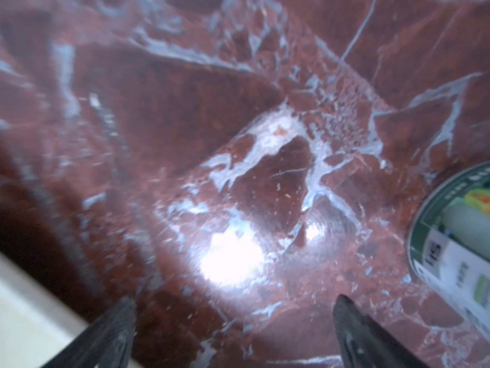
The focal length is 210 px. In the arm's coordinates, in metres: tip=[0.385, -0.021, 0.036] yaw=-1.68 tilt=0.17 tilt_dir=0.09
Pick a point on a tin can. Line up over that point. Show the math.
Tin can: at (471, 233)
Where the gripper would land: (236, 261)
Gap right in the picture ≈ 0.098 m
Gap up in the picture ≈ 0.034 m
Picture right, in the arm's axes = (cos(yaw), sin(yaw)) = (cos(-1.68), sin(-1.68)) = (-0.109, -0.994)
Picture up, in the arm's axes = (-sin(yaw), cos(yaw)) = (0.994, -0.109)
Move = gap right * picture right + gap up * picture up = 0.098 * (-0.109, -0.994) + 0.034 * (0.994, -0.109) = (0.023, -0.101) m
Goal = tip + move = (0.385, -0.021) + (0.023, -0.101) = (0.408, -0.122) m
Length of the move = sqrt(0.023^2 + (-0.101)^2) = 0.104 m
Lined up to begin with (within 0.02 m)? 0.104 >= 0.02, so no
